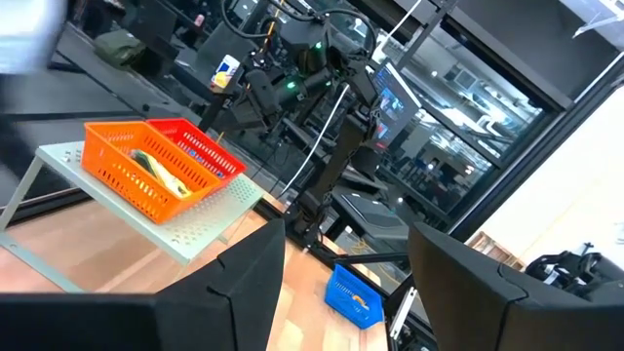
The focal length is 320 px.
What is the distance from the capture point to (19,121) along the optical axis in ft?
6.441

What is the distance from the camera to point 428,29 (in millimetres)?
3210

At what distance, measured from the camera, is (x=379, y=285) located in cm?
102.5

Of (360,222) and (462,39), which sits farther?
(462,39)

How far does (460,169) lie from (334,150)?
2998mm

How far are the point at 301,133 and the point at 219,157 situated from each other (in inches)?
43.22

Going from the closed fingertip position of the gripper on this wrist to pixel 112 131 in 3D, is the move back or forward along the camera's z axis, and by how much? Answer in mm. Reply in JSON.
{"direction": "forward", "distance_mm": 317}

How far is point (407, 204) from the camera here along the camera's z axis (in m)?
3.559

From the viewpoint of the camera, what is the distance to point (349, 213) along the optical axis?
1.372m

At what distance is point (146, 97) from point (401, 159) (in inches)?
109.62

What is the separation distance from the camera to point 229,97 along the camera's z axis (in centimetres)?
233.2

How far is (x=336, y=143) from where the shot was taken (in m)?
0.827

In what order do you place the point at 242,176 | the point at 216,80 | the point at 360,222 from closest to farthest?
the point at 242,176 < the point at 360,222 < the point at 216,80

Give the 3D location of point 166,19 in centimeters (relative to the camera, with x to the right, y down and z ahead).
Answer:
(-112.0, -121.0, 235.8)

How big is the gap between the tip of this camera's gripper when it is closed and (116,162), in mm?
384

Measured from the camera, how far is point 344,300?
77.8 centimetres

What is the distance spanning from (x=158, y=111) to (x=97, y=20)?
141.6cm

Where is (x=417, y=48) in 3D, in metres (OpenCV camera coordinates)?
(1.072, -1.362, 3.260)

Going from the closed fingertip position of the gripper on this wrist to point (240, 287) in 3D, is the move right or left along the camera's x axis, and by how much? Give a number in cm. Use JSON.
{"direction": "left", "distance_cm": 2.5}

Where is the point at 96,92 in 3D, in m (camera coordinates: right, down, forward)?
(-1.965, -0.784, 2.805)

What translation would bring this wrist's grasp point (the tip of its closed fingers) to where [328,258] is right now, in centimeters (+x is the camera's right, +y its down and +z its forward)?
(3.1, 22.2, 84.5)

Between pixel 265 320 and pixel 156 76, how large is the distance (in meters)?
3.921

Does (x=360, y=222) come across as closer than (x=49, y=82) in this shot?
Yes

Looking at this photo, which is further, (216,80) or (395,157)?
(395,157)

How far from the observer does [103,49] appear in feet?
10.703

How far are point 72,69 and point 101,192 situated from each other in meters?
3.319

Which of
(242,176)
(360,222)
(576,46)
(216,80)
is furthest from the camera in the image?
(576,46)
